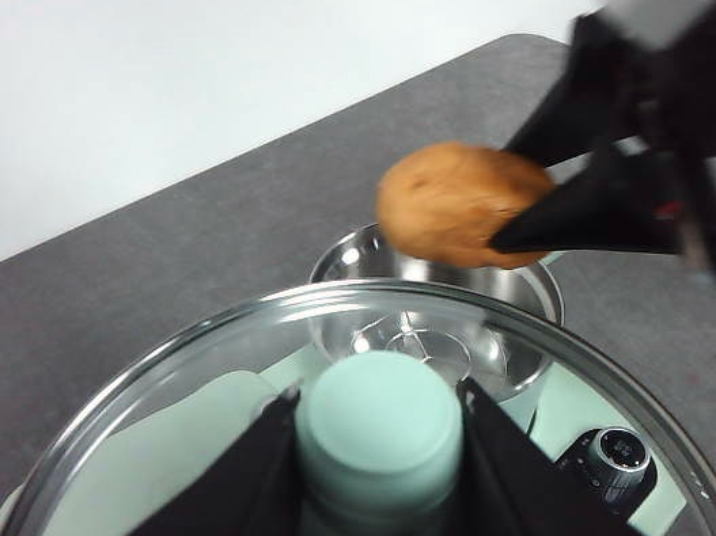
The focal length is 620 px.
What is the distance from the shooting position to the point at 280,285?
0.582 meters

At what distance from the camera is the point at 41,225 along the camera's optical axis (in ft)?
2.081

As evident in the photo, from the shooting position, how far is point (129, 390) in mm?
166

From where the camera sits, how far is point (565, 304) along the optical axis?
55.8cm

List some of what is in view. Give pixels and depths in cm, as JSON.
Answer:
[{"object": "potato", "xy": [458, 201], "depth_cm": 26.7}, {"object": "steamer", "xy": [519, 285], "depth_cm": 38.4}]

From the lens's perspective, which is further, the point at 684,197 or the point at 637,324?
the point at 637,324

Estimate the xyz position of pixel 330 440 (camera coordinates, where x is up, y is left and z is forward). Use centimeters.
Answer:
(-2.8, 0.4, 10.2)

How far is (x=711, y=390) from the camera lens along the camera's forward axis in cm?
48.7

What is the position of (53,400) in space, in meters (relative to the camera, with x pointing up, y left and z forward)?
(-0.104, 0.237, 0.496)

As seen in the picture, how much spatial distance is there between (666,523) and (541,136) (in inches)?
9.43

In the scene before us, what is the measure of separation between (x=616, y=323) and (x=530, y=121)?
0.307 metres

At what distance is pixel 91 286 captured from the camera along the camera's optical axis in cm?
58.8

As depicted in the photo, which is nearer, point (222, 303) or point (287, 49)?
point (222, 303)

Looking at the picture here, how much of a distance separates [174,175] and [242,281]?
0.638ft

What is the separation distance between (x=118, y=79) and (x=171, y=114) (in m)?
0.069

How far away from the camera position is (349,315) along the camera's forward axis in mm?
189

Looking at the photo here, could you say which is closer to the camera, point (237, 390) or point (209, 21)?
point (237, 390)

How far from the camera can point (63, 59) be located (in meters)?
0.564
